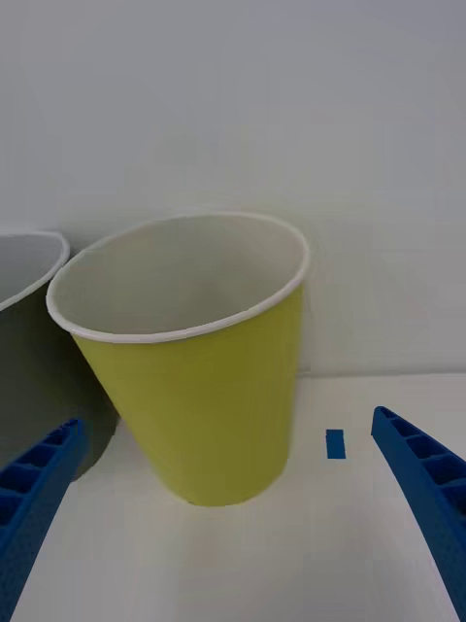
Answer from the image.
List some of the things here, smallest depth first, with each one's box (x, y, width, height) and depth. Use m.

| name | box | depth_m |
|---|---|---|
| dark gray paper cup | [0, 232, 116, 244] | 0.342 |
| blue tape piece | [326, 430, 20, 29] | 0.405 |
| yellow paper cup | [47, 212, 262, 293] | 0.441 |

